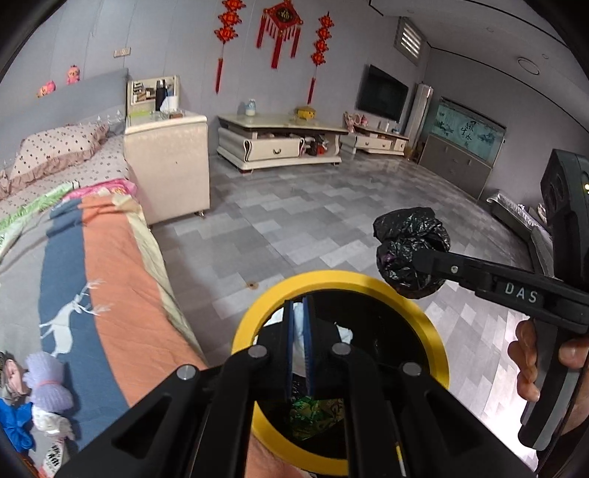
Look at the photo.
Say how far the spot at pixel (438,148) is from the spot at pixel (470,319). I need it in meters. 3.990 m.
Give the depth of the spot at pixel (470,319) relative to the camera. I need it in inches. 38.8 in.
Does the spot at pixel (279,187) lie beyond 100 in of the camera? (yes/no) No.
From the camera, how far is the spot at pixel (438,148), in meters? 3.660 m.
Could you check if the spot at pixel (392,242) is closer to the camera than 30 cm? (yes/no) Yes.
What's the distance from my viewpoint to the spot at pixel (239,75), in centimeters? 187.3 cm.
